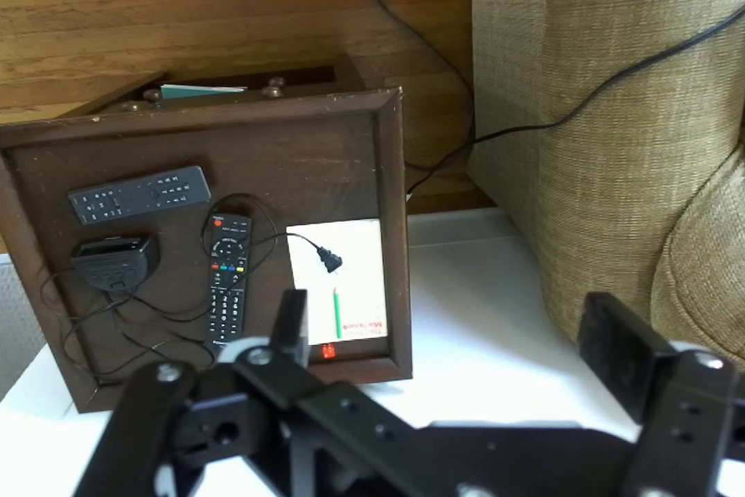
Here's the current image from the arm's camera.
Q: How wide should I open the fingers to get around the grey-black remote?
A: 4.4 cm
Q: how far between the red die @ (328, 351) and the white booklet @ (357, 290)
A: 11.4 cm
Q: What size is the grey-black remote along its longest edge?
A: 17.2 cm
